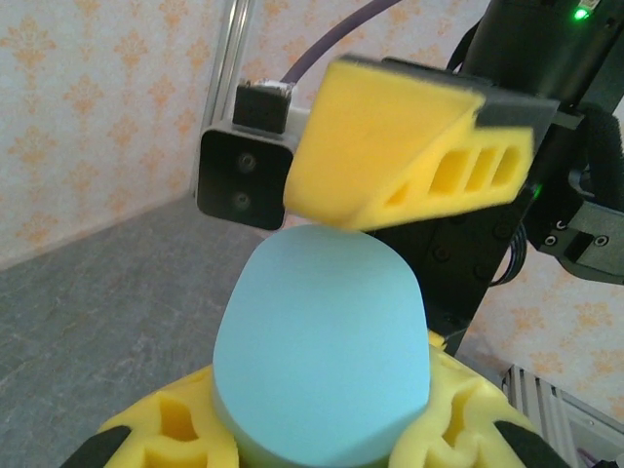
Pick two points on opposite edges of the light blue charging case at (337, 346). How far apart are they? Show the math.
True size ≈ 3.9 cm
Endpoints: (214, 346), (427, 346)
Size in pixels = 427 - 214 = 213 px
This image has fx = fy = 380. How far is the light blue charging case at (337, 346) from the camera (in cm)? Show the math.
Distance from the camera = focal length × true size / size in pixels = 380 × 3.9 / 213 = 7.0 cm
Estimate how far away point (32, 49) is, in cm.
42.8
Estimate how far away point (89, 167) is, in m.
0.574
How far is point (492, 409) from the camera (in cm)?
6.6
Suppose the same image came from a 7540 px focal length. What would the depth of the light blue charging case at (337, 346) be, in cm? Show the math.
Distance from the camera = focal length × true size / size in pixels = 7540 × 3.9 / 213 = 138.1 cm
